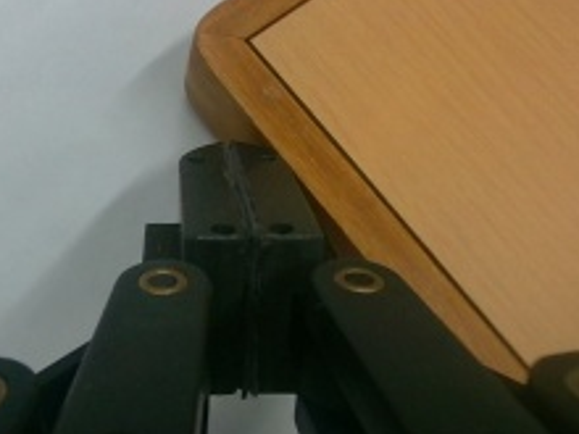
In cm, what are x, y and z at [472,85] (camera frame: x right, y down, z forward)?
(3.0, -2.2, 10.2)

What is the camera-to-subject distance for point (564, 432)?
62 millimetres

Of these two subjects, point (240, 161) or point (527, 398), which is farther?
point (240, 161)

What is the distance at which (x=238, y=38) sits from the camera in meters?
0.09

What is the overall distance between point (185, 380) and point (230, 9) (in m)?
0.06

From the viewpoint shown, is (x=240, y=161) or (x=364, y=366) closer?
(x=364, y=366)

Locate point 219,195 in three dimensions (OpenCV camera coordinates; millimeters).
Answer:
(-11, -3, 85)

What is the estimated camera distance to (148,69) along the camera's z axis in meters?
0.12

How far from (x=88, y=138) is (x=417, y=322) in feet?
0.24

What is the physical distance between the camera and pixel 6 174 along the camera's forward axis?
104 mm

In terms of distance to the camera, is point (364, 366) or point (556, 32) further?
point (556, 32)

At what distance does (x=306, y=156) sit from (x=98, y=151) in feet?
0.15

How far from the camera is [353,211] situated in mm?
92

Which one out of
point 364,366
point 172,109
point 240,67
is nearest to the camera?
point 364,366

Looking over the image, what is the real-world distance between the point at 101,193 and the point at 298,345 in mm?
52

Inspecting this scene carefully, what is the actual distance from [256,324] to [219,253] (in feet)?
0.04

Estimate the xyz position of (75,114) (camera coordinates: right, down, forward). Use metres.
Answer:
(-0.044, -0.021, 0.111)

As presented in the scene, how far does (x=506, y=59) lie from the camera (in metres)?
0.11

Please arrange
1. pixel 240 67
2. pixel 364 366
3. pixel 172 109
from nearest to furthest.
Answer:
pixel 364 366 < pixel 240 67 < pixel 172 109

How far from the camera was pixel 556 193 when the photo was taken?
0.333ft

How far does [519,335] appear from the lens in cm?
9.4

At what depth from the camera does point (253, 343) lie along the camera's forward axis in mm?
81

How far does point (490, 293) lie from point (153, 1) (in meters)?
0.09
